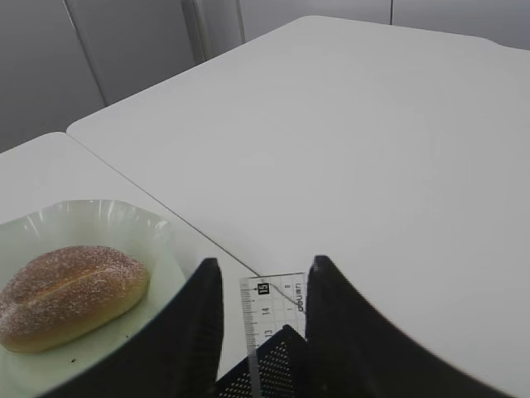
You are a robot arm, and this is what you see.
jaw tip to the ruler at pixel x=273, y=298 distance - 6 cm
